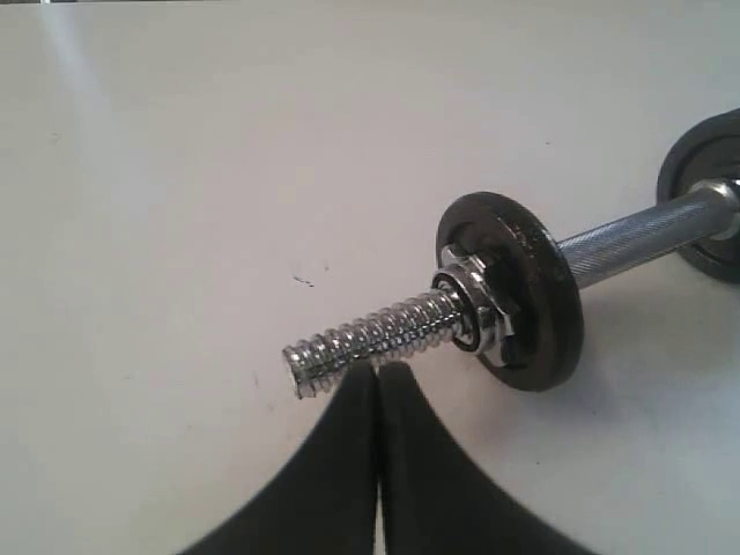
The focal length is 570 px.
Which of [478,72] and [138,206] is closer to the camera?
[138,206]

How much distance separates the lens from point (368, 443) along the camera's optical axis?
86mm

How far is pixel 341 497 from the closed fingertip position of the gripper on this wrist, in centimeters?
5.0

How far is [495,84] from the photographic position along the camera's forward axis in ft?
1.605

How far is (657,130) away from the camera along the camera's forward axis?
43.1 cm

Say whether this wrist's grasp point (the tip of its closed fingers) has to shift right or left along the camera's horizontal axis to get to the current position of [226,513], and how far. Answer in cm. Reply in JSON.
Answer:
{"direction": "left", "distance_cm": 5.2}

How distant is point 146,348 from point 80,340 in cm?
3.2

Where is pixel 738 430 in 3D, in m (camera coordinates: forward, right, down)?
(0.235, 0.151, 0.073)

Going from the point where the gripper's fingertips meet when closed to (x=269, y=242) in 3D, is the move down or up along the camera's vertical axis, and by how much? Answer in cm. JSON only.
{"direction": "up", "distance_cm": 3.7}

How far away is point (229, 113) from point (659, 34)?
0.448 meters

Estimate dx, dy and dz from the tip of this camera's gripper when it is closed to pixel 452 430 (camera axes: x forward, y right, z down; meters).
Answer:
(0.112, 0.033, 0.041)

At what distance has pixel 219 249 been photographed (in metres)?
0.317

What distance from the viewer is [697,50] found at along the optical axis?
55.4 centimetres

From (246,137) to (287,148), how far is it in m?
0.035

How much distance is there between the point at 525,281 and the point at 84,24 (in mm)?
562

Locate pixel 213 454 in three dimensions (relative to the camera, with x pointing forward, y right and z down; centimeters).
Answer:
(22.1, -6.0, 7.9)

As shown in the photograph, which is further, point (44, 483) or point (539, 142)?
point (539, 142)

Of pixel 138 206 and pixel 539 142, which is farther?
pixel 539 142

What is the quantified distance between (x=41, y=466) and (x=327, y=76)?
1.228 feet

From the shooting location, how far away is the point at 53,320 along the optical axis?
10.74 inches

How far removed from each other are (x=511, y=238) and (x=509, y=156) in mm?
208

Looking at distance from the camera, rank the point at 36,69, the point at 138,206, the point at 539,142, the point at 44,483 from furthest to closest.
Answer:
the point at 36,69 > the point at 539,142 > the point at 138,206 > the point at 44,483

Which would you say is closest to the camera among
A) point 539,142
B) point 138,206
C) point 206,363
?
point 206,363

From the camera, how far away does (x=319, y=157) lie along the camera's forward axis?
393mm

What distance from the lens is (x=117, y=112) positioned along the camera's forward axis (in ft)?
1.439

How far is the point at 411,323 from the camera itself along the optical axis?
208mm

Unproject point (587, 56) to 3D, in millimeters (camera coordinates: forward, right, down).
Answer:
(541, 207, -184)
